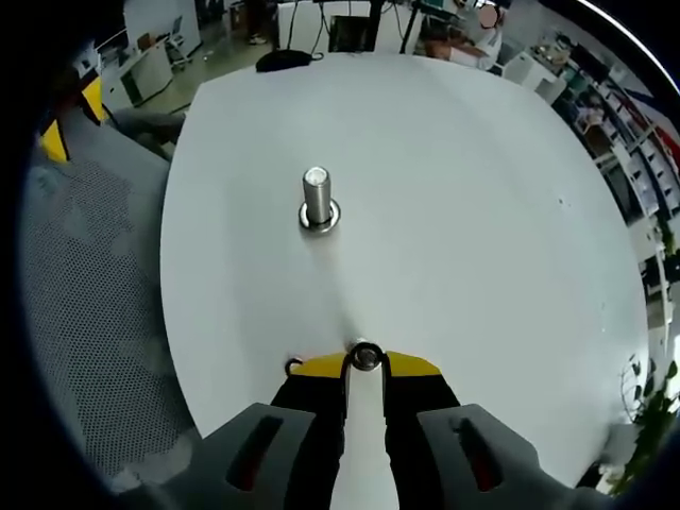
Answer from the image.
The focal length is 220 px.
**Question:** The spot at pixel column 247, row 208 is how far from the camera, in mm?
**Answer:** 204 mm

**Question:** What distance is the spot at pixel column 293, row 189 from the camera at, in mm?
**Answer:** 216 mm

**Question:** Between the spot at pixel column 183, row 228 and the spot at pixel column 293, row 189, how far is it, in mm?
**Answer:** 131 mm

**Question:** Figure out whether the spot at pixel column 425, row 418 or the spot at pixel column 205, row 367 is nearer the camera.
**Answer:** The spot at pixel column 425, row 418

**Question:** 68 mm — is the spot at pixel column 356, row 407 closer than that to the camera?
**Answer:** Nope

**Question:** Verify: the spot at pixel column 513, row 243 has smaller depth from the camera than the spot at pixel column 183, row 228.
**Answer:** Nope

